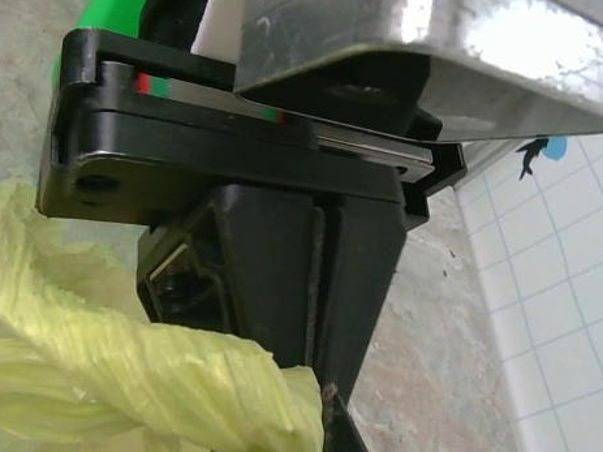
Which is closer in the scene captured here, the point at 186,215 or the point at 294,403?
the point at 294,403

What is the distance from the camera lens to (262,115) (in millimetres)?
108

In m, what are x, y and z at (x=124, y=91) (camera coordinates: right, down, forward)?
(-0.032, -0.024, 0.092)

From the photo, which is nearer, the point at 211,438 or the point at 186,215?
the point at 211,438

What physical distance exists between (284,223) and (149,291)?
0.051 metres

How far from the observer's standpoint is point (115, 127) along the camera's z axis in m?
0.089

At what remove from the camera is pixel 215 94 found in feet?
0.336

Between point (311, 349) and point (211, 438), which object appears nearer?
point (211, 438)

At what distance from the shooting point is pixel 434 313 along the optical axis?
0.624 meters

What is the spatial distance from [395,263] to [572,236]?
65.7 centimetres

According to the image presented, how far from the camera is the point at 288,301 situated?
10.0 cm

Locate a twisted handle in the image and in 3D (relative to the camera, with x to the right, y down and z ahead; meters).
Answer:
[142, 370], at (-0.025, 0.023, 0.079)

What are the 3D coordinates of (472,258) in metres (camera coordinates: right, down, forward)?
(0.254, 0.049, 0.757)

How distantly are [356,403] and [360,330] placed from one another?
0.389 m

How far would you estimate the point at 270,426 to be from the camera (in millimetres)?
75

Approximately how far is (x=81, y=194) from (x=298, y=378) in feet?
0.180

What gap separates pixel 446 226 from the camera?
2.508 ft

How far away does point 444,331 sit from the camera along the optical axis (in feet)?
2.018
